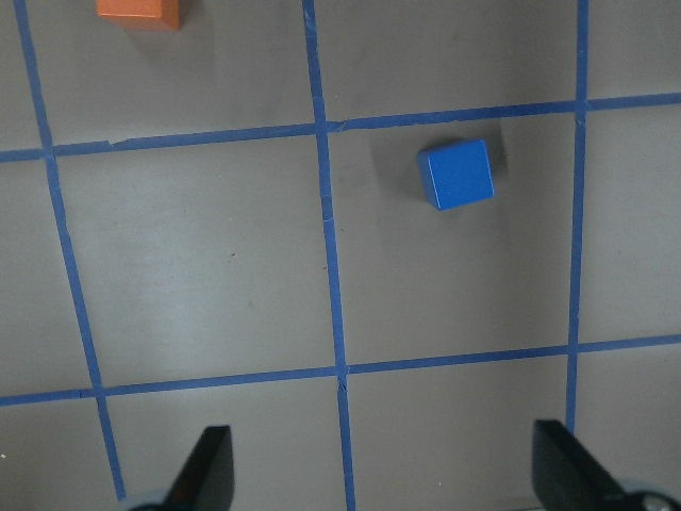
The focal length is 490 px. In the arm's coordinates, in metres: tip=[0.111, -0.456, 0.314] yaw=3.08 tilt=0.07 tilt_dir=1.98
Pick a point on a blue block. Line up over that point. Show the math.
Blue block: pixel (454, 170)
Going straight down, the gripper lands at: (345, 260)
Offset right in the image ≈ 0.089 m
Offset up in the image ≈ 0.082 m
Image right, in the arm's axes = (cos(yaw), sin(yaw)) = (cos(3.08), sin(3.08)) = (-0.998, 0.062)
Image up, in the arm's axes = (-sin(yaw), cos(yaw)) = (-0.062, -0.998)
Move = offset right × image right + offset up × image up = 0.089 × (-0.998, 0.062) + 0.082 × (-0.062, -0.998) = (-0.094, -0.076) m
Goal = tip + move = (0.111, -0.456) + (-0.094, -0.076) = (0.017, -0.532) m
Distance to move = √((-0.094)² + (-0.076)²) = 0.121 m
Lined up already (within 0.02 m)? 0.121 ≥ 0.02, so no
